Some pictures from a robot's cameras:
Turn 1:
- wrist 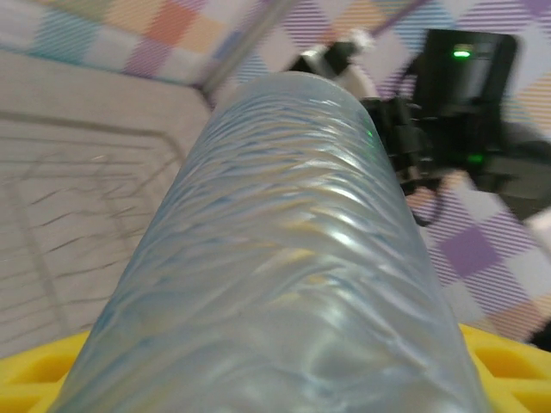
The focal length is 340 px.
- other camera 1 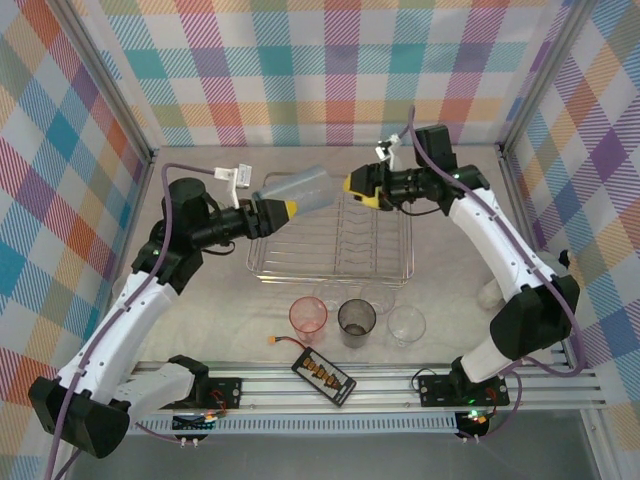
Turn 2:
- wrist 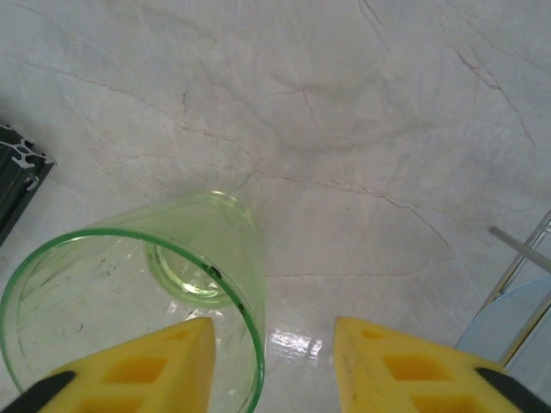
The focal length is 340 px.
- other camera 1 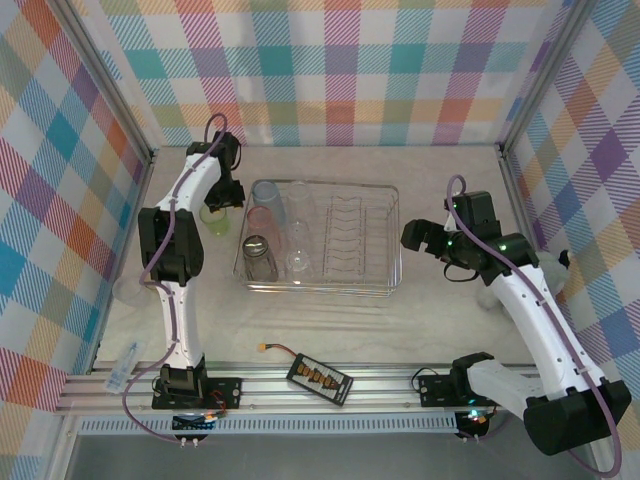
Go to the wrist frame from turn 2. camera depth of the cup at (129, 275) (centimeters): 17.2
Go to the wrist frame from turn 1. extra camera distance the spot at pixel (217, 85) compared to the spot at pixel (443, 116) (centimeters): 62.8
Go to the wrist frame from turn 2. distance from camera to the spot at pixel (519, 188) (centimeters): 14.3
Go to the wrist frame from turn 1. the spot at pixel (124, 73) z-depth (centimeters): 70.1
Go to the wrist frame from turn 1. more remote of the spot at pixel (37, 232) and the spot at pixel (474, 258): spot at pixel (474, 258)
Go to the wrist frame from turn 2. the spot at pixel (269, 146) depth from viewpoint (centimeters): 14.8
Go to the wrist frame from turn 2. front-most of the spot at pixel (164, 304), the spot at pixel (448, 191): spot at pixel (448, 191)
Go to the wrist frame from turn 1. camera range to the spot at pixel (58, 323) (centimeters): 35.9
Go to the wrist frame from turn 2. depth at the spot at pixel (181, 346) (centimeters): 7.3
